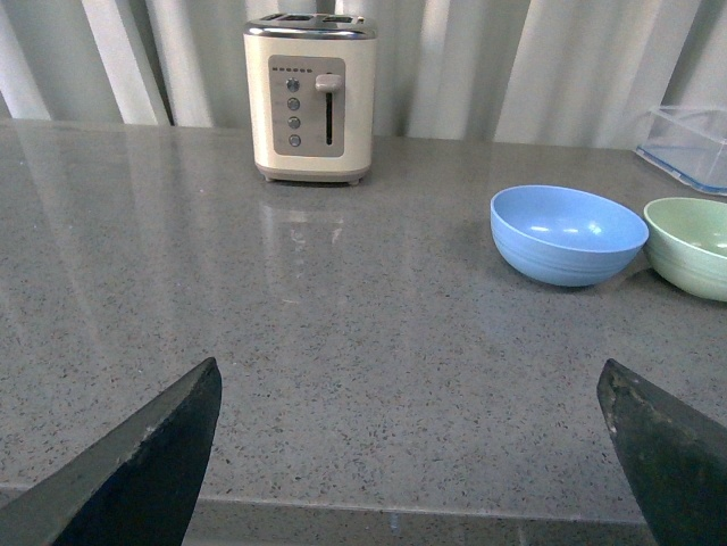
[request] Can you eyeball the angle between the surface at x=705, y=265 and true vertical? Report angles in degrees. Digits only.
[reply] 16
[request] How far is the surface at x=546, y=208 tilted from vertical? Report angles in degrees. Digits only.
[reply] 22
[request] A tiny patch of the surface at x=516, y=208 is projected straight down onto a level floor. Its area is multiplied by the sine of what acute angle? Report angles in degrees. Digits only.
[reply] 21
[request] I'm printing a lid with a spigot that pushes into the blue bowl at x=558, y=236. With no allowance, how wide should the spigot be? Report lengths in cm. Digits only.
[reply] 13
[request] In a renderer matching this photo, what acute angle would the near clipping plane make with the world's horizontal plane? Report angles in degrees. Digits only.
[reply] 58
